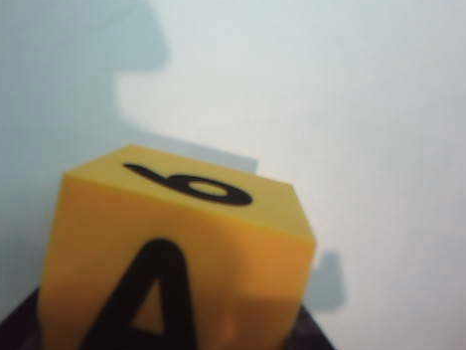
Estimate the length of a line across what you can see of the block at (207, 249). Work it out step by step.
Actual size: about 5.0 cm
Opposite edges: (48, 249), (314, 249)
Apparent size = 314 - 48 = 266 px
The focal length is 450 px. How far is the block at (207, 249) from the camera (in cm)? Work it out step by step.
Distance from the camera = focal length * actual size / apparent size = 450 * 5.0 / 266 = 8.5 cm
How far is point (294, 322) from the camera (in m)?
0.086
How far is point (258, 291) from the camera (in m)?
0.084
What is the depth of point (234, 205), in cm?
9.4
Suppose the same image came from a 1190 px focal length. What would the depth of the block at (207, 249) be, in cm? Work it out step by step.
Distance from the camera = focal length * actual size / apparent size = 1190 * 5.0 / 266 = 22.4 cm
